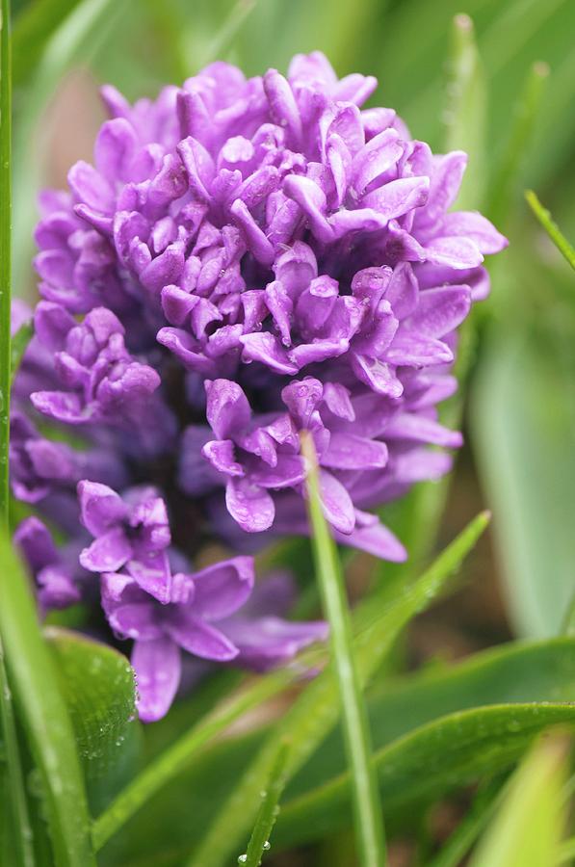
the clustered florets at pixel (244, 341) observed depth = 250 millimeters
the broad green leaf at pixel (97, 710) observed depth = 252 millimeters
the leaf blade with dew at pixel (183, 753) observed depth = 258 millimeters
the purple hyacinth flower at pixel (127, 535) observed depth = 271 millimeters
